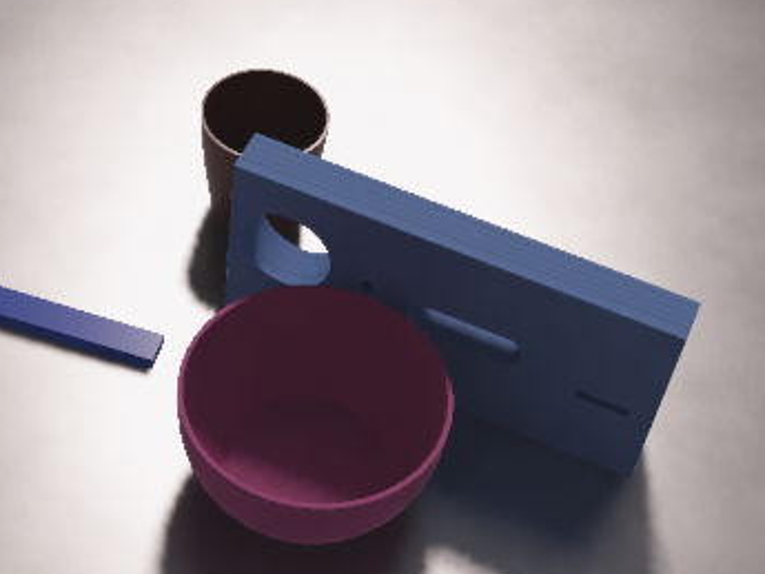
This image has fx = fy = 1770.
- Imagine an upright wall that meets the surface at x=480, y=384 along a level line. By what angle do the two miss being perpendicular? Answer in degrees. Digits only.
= 90
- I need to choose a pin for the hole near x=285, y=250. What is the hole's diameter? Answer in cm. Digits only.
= 4
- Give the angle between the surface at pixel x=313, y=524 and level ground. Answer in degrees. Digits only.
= 84
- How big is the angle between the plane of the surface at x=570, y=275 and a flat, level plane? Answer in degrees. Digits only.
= 0
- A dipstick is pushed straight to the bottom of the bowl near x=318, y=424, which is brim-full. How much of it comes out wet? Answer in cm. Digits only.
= 5
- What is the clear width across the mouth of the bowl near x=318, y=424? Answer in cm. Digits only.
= 10
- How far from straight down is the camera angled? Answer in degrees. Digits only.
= 40
